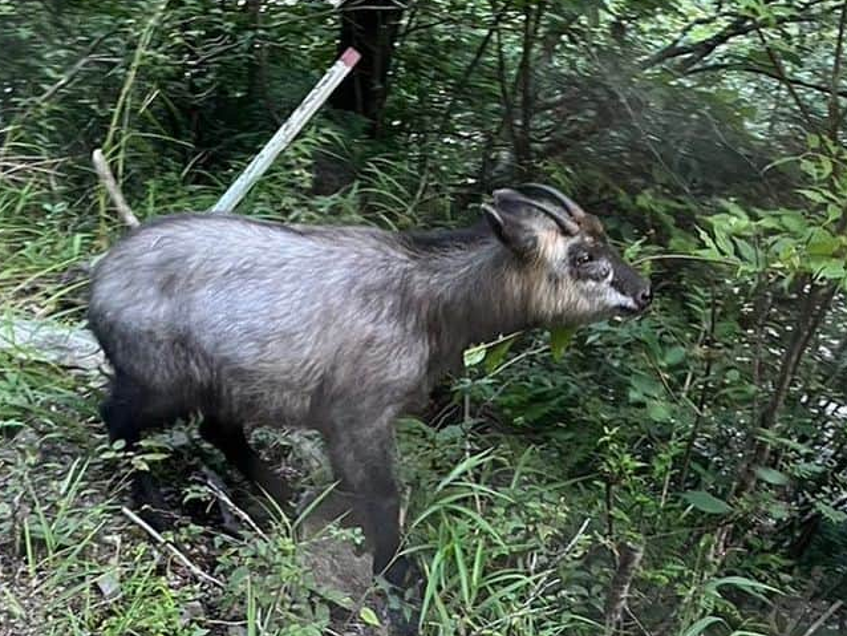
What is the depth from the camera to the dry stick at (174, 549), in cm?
414.5
